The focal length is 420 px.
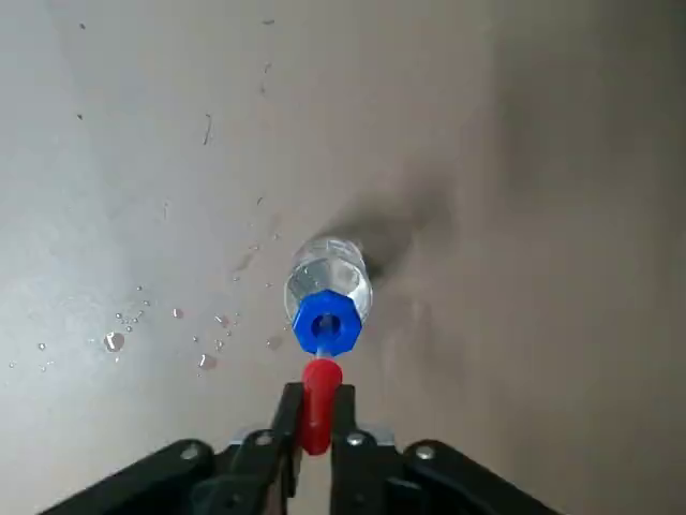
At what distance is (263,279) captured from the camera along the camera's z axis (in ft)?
1.04

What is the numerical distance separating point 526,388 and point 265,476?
32.2cm

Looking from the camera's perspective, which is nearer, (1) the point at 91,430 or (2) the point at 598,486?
(1) the point at 91,430

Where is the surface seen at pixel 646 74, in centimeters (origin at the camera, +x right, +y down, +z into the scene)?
(21.4, -13.0, 29.1)

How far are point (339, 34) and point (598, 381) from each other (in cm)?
35.0

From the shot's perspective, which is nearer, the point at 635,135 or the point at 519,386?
the point at 635,135

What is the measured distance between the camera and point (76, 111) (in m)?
0.28

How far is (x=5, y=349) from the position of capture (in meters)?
0.32

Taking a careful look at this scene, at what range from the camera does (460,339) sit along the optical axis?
0.34 m

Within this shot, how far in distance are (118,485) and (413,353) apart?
273 millimetres

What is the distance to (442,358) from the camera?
1.126ft

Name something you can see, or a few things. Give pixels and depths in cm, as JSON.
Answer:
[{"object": "red cap", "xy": [318, 398], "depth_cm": 13.9}]

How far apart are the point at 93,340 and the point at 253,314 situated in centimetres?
12.7

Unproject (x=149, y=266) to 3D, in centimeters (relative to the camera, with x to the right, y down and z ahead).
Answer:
(-14.6, 0.5, 31.0)

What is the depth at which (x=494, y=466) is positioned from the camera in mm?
376

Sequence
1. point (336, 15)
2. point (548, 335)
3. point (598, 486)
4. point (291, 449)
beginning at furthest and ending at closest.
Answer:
point (598, 486), point (548, 335), point (336, 15), point (291, 449)

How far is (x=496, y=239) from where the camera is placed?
1.043 ft

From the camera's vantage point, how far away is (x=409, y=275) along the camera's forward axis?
1.056 ft
